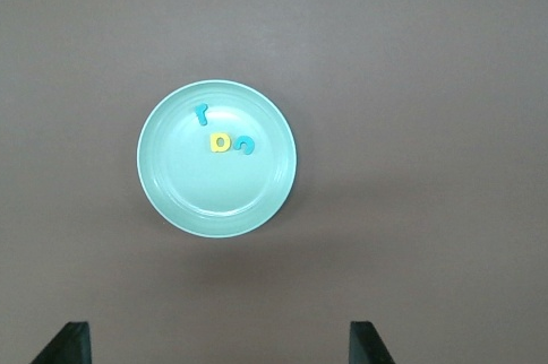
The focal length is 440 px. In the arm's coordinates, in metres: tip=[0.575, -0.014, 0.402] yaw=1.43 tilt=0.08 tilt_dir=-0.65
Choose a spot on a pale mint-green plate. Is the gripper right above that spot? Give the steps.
Pale mint-green plate: pixel (180, 200)
Where the gripper would land: (253, 164)
Offset right in the picture ≈ -0.096 m
Offset up in the picture ≈ -0.046 m
Picture right, in the arm's axes = (cos(yaw), sin(yaw)) = (cos(1.43), sin(1.43)) = (0.140, 0.990)
Picture up, in the arm's axes = (-sin(yaw), cos(yaw)) = (-0.990, 0.140)
Move = offset right × picture right + offset up × picture up = -0.096 × (0.140, 0.990) + (-0.046) × (-0.990, 0.140) = (0.032, -0.101) m
Goal = tip + move = (0.575, -0.014) + (0.032, -0.101) = (0.607, -0.115) m
Distance to move = √(0.032² + (-0.101)²) = 0.106 m
Lined up (within 0.02 m)? 0.106 ≥ 0.02, so no
